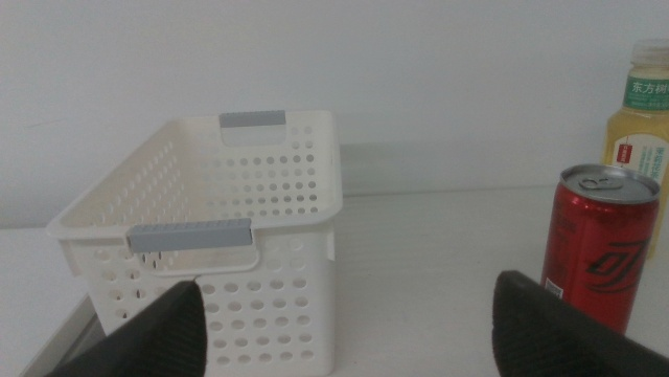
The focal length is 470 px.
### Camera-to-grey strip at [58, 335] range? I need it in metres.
By my estimate, the grey strip at [58, 335] is 0.407 m from the camera.

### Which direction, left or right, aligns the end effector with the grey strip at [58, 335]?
In this image, the grey strip at [58, 335] sits on the gripper's left.

